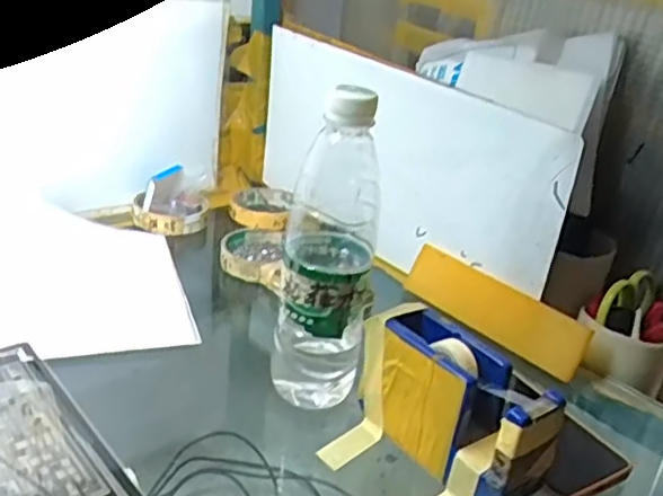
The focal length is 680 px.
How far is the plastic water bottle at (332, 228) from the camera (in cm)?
46.9
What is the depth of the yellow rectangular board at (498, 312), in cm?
62.1
